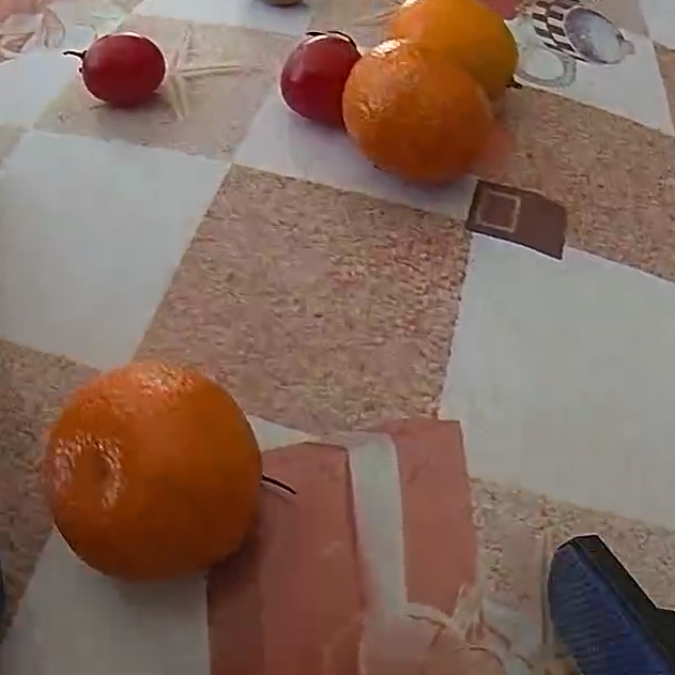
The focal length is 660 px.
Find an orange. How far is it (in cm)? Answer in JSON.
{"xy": [154, 469], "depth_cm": 9.3}
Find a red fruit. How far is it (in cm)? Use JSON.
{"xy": [315, 73], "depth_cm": 16.1}
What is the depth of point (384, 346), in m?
0.14
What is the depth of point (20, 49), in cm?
20.1
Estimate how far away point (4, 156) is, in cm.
17.1
